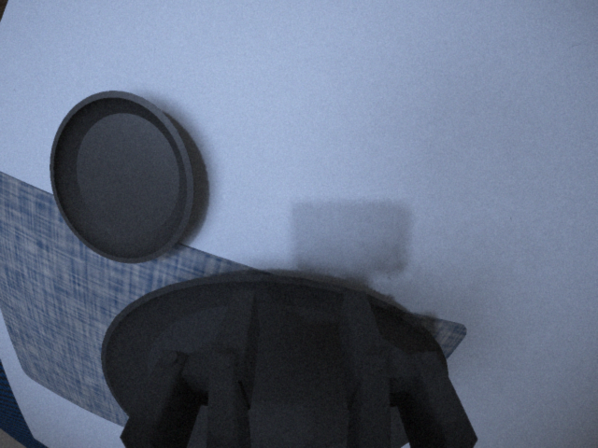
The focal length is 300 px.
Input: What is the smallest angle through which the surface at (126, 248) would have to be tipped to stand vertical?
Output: approximately 36°
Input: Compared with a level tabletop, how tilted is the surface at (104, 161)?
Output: approximately 0°
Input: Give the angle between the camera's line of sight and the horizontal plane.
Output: approximately 68°
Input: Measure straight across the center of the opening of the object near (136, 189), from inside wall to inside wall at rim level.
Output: approximately 8.0 cm
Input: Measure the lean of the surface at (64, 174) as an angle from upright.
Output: approximately 38°
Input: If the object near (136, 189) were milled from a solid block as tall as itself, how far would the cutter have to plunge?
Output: approximately 1.1 cm
